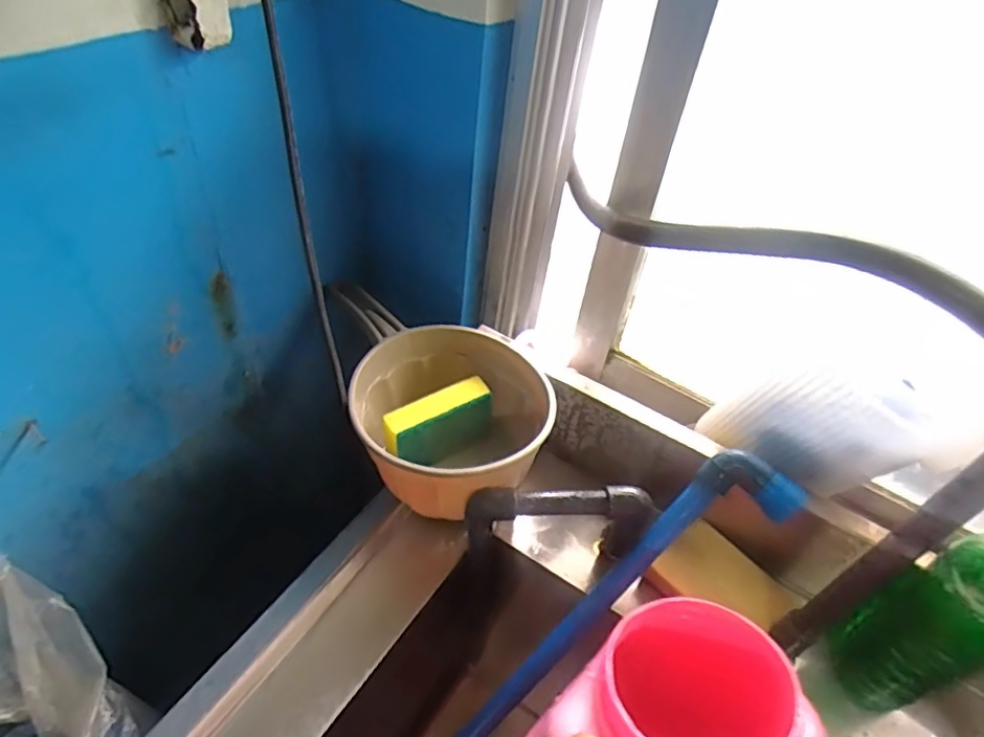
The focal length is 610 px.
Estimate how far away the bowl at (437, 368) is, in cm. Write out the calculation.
Endpoints: (348, 412), (557, 412)
Physical span ≈ 20.5 cm
Span in pixels = 557 - 348 = 209 px
Distance = focal length · physical span / span in pixels = 610 · 20.5 / 209 = 59.8 cm
